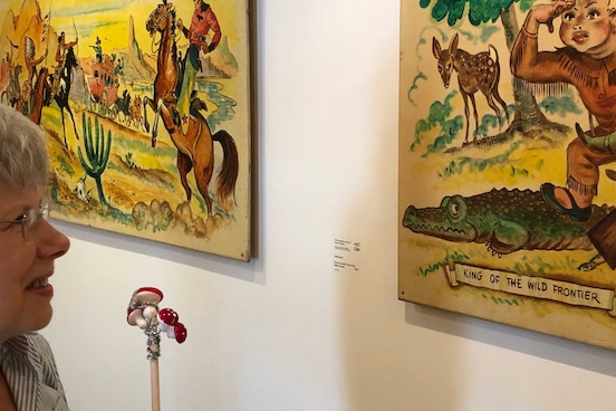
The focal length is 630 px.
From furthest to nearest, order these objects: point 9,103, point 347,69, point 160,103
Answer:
point 9,103 → point 160,103 → point 347,69

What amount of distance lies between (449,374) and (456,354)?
0.15 feet

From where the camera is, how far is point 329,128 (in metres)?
1.33

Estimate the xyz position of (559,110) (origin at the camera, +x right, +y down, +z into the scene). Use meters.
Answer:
(0.39, -0.15, 0.95)

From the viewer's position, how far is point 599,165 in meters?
0.92

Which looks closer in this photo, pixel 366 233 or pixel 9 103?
pixel 366 233

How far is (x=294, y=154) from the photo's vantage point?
142cm

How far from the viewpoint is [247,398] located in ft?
5.31

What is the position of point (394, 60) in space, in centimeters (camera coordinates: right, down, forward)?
(17, -28, 119)

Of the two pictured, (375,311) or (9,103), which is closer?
(375,311)

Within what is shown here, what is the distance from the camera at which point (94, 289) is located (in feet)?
6.93

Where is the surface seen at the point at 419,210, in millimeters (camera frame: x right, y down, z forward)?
(205, 9, 1155)

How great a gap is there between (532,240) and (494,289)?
0.11 metres

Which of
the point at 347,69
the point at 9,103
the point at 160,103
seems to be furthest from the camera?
the point at 9,103

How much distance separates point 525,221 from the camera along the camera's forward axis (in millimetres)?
1013

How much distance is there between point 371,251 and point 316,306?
0.70ft

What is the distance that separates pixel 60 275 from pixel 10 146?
154 cm

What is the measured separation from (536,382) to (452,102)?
0.50 metres

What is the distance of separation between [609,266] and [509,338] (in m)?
0.24

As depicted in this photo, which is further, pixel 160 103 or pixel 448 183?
pixel 160 103

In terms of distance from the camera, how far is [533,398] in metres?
1.07

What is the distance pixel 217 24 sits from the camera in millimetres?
1490

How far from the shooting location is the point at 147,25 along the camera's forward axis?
1.67 meters
